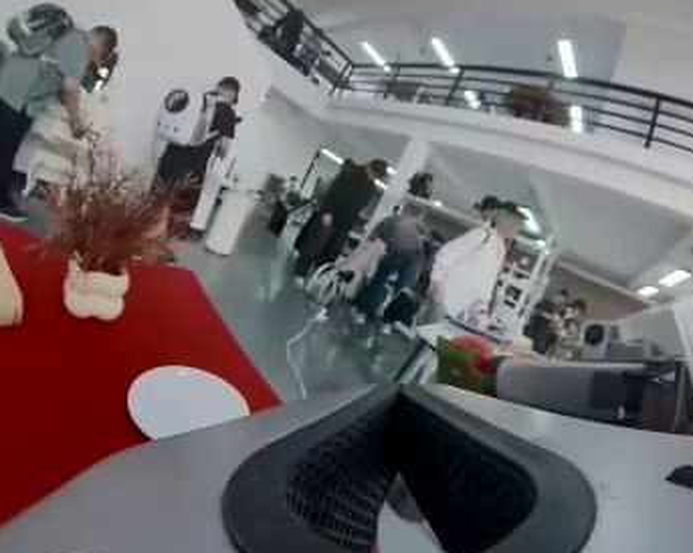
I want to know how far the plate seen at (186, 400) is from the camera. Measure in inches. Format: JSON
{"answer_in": 15.2}
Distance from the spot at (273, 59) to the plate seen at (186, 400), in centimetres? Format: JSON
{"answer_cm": 505.3}
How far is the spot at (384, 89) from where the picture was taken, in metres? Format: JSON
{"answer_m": 4.379}
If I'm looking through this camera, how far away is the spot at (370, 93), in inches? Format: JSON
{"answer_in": 179.4}
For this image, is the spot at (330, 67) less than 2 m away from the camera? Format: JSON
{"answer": false}
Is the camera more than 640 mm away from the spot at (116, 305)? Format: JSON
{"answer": false}
